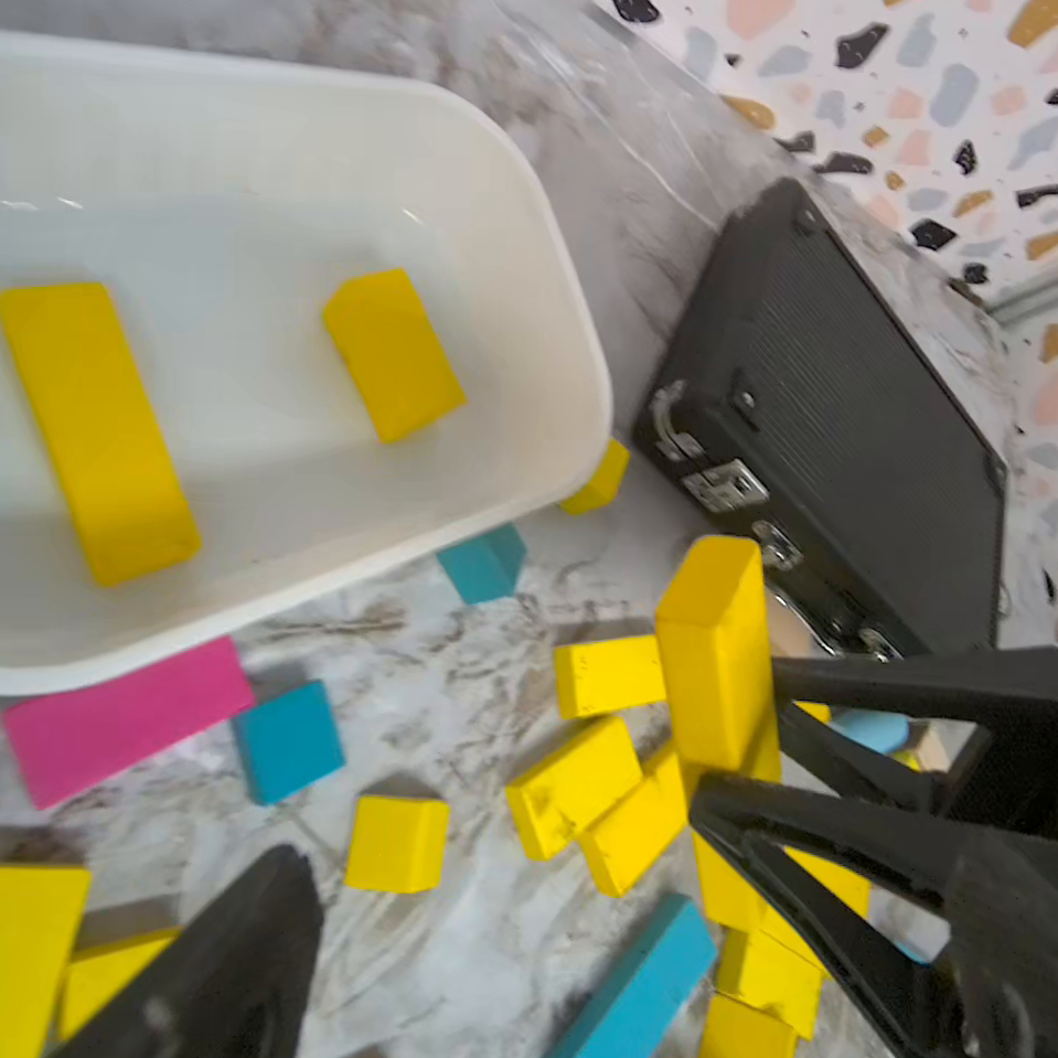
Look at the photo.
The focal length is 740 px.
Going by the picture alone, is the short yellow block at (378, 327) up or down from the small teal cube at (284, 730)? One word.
up

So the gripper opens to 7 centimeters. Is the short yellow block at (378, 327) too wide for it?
nope

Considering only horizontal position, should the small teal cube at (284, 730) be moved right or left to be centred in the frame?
right

